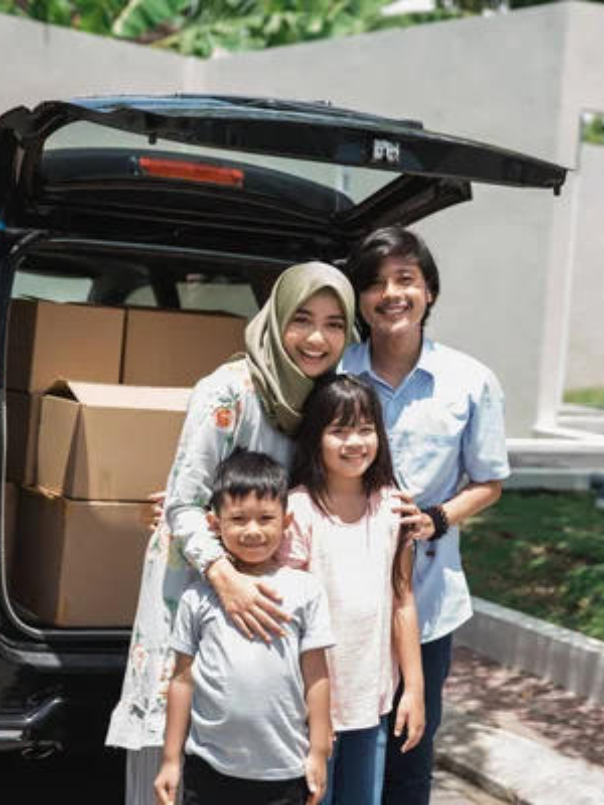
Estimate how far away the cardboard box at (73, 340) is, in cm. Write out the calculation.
Endpoints: (7, 346), (123, 346)
Actual size ≈ 36.0 cm
Size in the image = 123 − 7 = 116 px
Focal length ≈ 1500 px
Distance from the camera = focal length × actual size ÷ size in the image = 1500 × 36.0 ÷ 116 = 465.5 cm
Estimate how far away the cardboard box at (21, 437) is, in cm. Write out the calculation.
Endpoints: (24, 392), (17, 482)
Actual size ≈ 28.0 cm
Size in the image = √((24 − 17)² + (482 − 392)²) = 90 px
Distance from the camera = focal length × actual size ÷ size in the image = 1500 × 28.0 ÷ 90 = 466.7 cm
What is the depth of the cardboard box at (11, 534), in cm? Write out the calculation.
Endpoints: (12, 482), (7, 587)
Actual size ≈ 32.1 cm
Size in the image = √((12 − 7)² + (587 − 482)²) = 105 px
Distance from the camera = focal length × actual size ÷ size in the image = 1500 × 32.1 ÷ 105 = 458.6 cm
